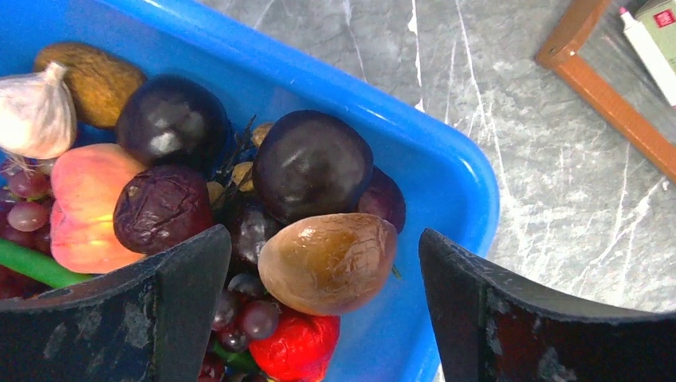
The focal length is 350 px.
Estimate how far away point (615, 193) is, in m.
0.336
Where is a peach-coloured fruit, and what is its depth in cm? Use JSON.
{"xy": [85, 203], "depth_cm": 18.2}
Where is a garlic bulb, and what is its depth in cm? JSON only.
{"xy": [36, 111], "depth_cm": 18.1}
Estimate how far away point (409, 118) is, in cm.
16.6
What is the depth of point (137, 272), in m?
0.092
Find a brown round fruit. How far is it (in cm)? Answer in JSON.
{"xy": [328, 261], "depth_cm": 16.1}
